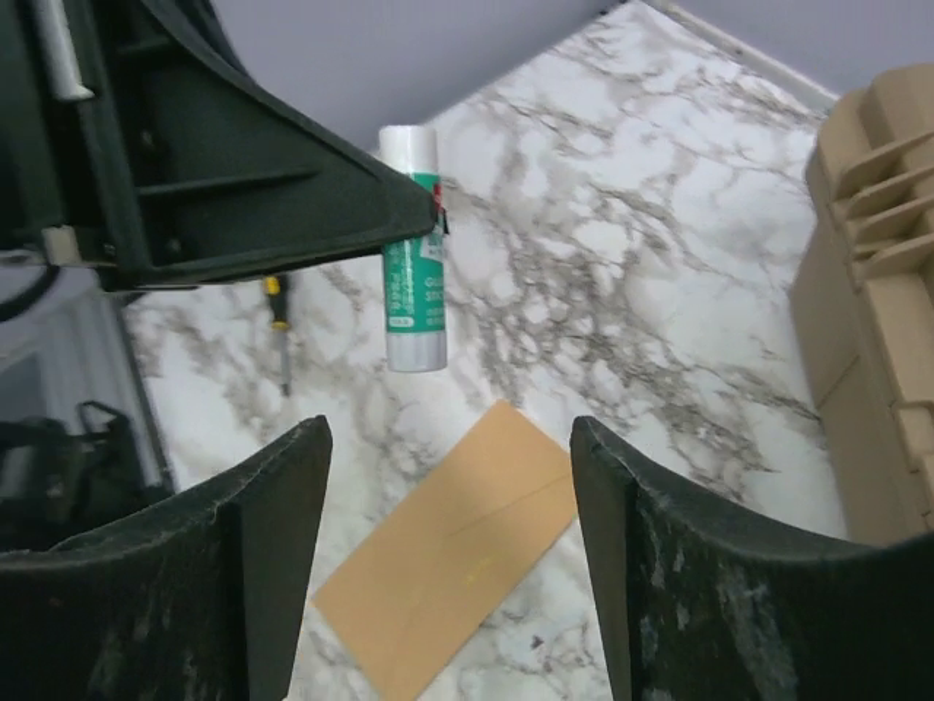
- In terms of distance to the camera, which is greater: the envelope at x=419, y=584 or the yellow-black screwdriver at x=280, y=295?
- The yellow-black screwdriver
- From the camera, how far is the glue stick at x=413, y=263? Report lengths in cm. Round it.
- 17 cm
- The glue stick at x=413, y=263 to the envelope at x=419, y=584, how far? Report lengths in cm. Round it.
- 33 cm
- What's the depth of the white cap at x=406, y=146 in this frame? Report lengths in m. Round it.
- 0.17 m
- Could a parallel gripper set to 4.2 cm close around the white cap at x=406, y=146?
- Yes
